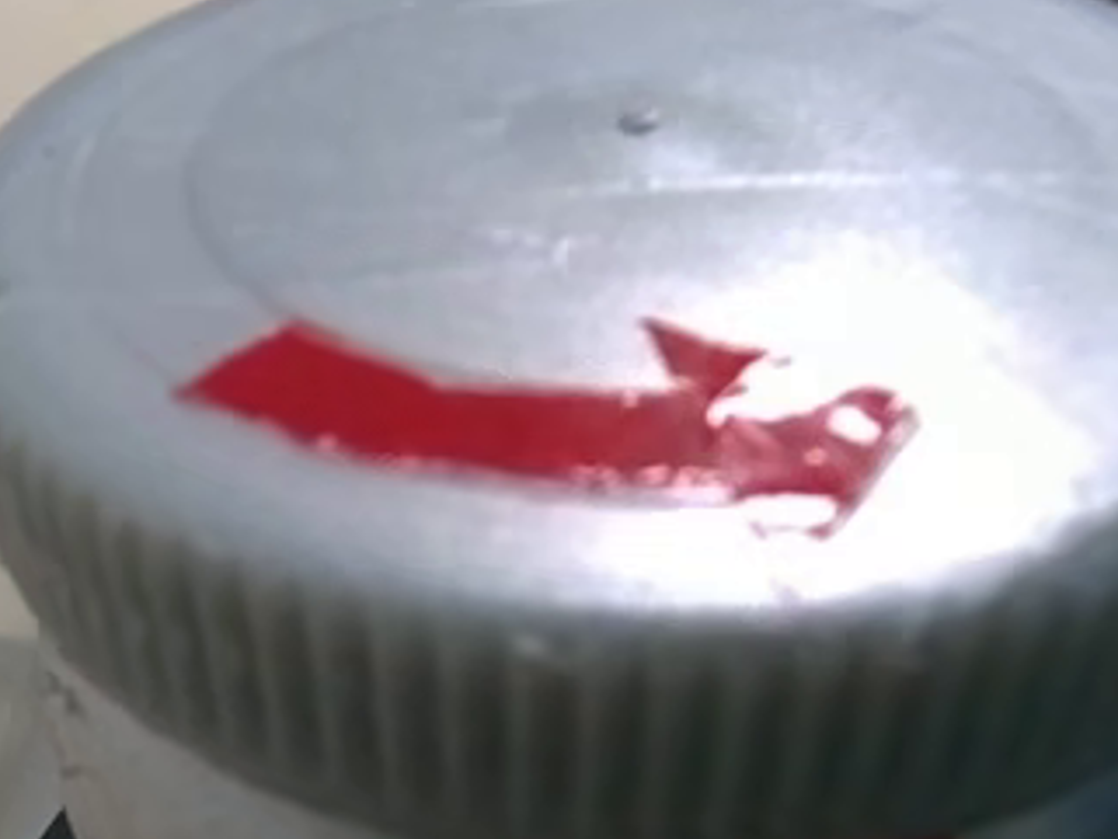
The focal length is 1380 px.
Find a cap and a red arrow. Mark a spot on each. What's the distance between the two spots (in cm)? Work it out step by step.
Cap: pixel (607, 395), depth ≈ 5.3 cm
Red arrow: pixel (343, 402), depth ≈ 5.4 cm
Gap across the image ≈ 1.0 cm
Depth gap = 5.4 − 5.3 = 0.1 cm
Distance = √(gap across the image² + depth gap²) = √(1.0² + 0.1²) = 1.0 cm
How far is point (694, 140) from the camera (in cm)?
6.6
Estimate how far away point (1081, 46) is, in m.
0.07
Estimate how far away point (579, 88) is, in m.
0.07
